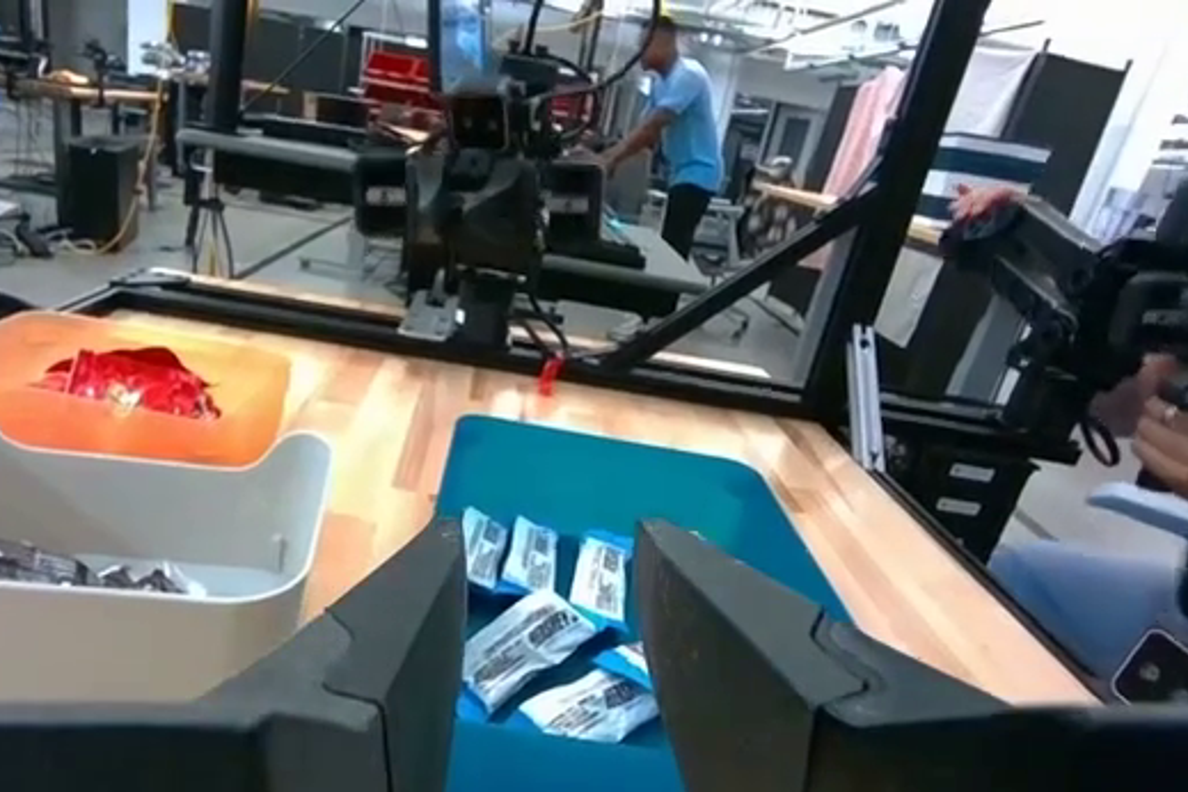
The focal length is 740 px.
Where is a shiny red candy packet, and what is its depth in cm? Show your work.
Position in the image: (140, 378)
Edges: (60, 361), (206, 389)
Apparent size = √((206 - 60)² + (389 - 361)²) = 149 px
True size ≈ 9.0 cm
Depth = focal length · true size / apparent size = 740 · 9.0 / 149 = 44.7 cm
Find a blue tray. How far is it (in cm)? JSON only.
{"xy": [582, 481], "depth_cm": 45.9}
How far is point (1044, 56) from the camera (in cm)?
334.2
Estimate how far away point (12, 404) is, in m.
0.385
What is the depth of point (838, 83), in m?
4.378
